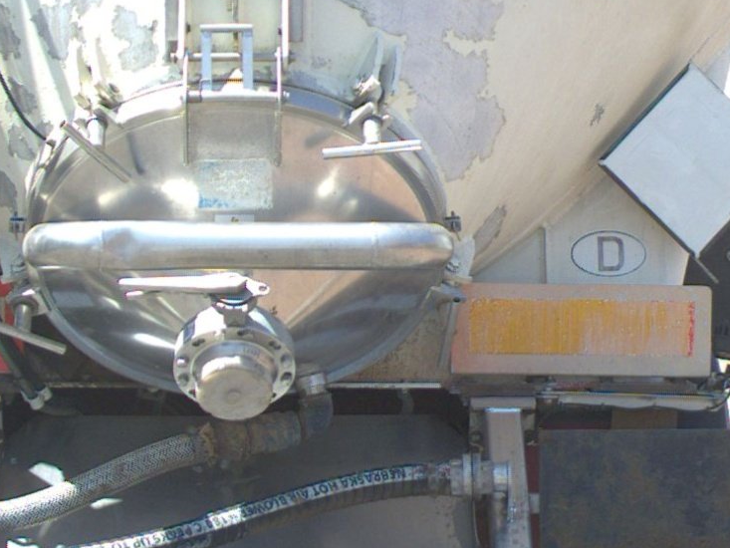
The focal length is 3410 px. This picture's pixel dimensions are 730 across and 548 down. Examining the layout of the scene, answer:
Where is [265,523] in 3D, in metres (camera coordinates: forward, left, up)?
(7.04, 0.21, -0.51)

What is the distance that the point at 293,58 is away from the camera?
21.4 feet

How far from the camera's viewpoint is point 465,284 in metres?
6.47

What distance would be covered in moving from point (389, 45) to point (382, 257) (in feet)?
1.57

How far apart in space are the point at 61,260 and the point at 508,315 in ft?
3.22

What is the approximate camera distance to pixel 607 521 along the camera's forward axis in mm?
6826

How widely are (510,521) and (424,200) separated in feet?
2.29

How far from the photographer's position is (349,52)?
6520 millimetres

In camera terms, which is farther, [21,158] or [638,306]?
[638,306]

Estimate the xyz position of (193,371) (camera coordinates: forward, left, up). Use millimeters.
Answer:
(7067, 355, -199)

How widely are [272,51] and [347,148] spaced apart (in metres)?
0.24

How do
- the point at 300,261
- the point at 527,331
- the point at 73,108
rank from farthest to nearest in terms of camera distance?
the point at 527,331, the point at 73,108, the point at 300,261

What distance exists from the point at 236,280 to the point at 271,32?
1.74 ft

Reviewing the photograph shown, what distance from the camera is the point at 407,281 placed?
6.25m

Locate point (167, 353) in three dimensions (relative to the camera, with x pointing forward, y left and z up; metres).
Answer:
(6.92, 0.40, -0.16)

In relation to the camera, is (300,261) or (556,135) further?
(556,135)

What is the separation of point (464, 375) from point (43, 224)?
991 millimetres

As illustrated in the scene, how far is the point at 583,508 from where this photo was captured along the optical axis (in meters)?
6.83

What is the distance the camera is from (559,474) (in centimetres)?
720

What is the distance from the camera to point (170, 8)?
657 centimetres

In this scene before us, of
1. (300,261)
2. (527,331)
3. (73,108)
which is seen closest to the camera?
(300,261)

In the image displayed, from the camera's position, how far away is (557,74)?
22.5ft
